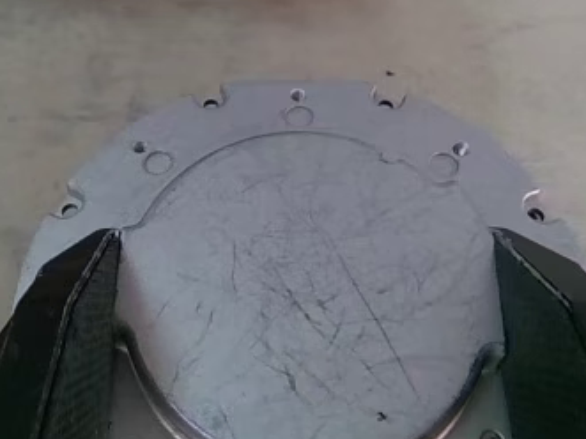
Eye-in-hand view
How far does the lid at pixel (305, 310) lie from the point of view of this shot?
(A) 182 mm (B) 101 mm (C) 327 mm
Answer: B
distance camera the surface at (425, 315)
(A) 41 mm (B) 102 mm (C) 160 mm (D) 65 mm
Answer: B
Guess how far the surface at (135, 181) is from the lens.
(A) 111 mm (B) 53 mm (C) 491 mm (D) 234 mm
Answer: A
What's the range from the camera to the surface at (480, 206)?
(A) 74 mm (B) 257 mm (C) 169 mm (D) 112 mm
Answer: D
